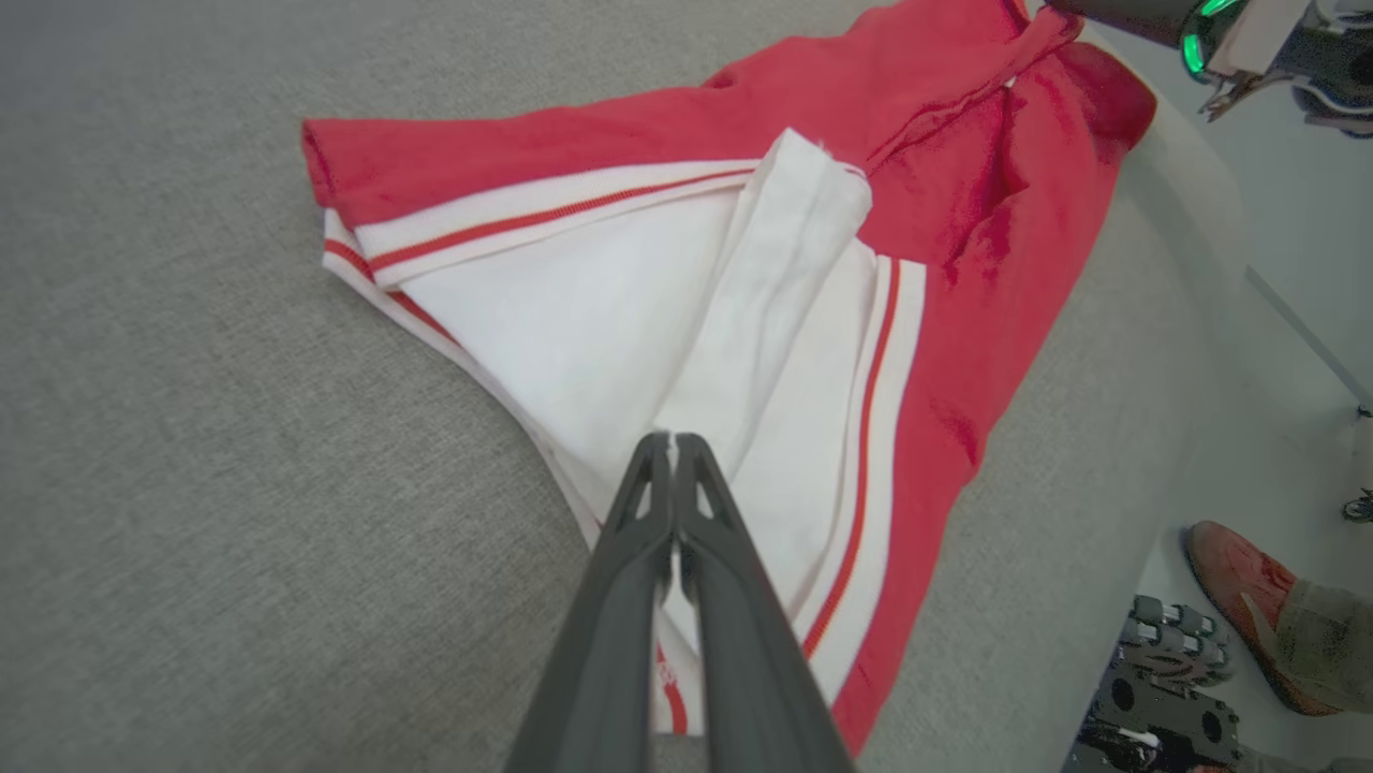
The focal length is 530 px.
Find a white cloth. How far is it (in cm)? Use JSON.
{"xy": [600, 354], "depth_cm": 14.3}
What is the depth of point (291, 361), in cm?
12.8
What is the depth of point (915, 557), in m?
0.15
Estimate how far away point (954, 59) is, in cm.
24.8
